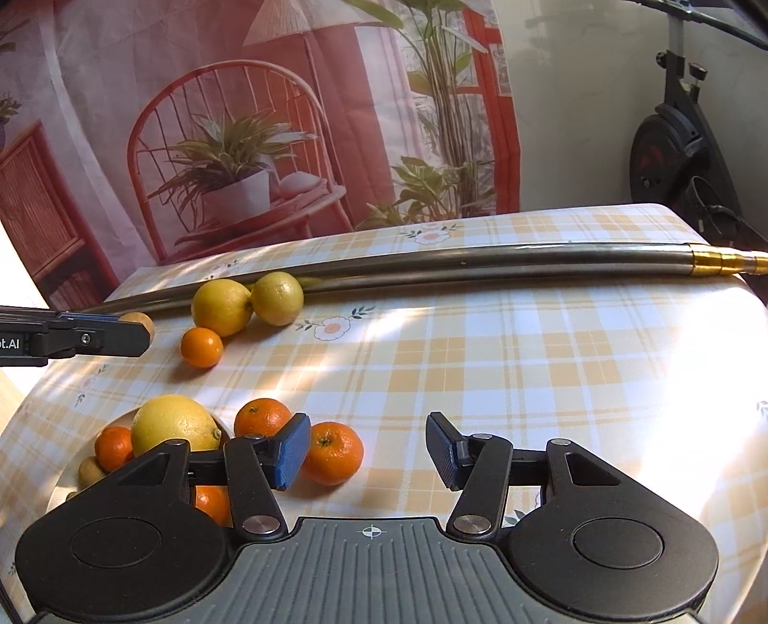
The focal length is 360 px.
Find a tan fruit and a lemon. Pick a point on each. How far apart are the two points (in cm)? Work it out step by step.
Tan fruit: pixel (166, 416), depth ≈ 18.3 cm
Lemon: pixel (222, 308), depth ≈ 29.6 cm
Gap across the image ≈ 7.1 cm
Depth gap = 29.6 - 18.3 = 11.3 cm
Total distance = √(gap across the image² + depth gap²) = √(7.1² + 11.3²) = 13.3 cm
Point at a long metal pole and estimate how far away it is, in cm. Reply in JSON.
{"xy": [542, 258], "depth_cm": 26.2}
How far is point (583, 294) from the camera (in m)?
0.249
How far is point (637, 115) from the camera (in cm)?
82.3
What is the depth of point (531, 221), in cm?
36.2
